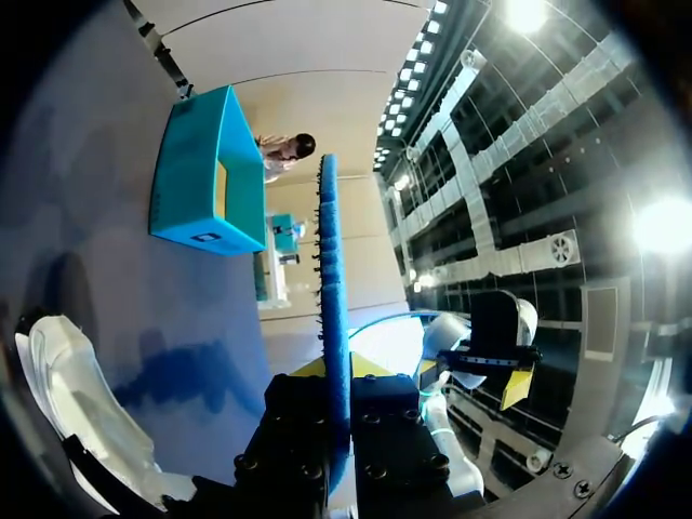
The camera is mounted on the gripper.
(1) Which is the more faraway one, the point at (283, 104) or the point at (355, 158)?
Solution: the point at (355, 158)
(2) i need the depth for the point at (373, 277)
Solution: about 7.8 ft
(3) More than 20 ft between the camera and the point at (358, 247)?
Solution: no
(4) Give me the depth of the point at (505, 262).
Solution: about 12.2 ft
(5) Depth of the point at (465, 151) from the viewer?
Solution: about 13.5 ft
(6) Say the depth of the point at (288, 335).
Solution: about 7.0 ft
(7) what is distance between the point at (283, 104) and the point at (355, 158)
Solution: about 4.0 ft
